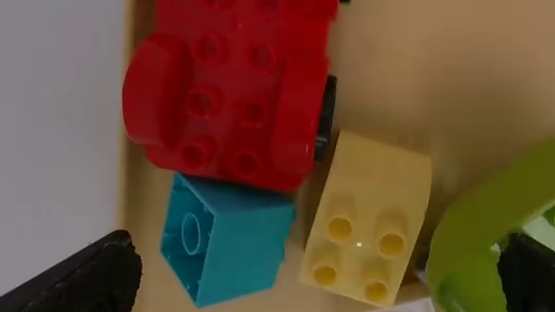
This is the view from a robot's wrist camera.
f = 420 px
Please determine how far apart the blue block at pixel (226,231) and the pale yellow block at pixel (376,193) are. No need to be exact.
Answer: around 47 millimeters
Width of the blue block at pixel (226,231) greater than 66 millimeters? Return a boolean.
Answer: false
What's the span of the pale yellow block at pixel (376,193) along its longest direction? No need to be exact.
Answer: around 50 millimeters
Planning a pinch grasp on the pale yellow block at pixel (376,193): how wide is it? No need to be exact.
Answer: around 32 millimeters
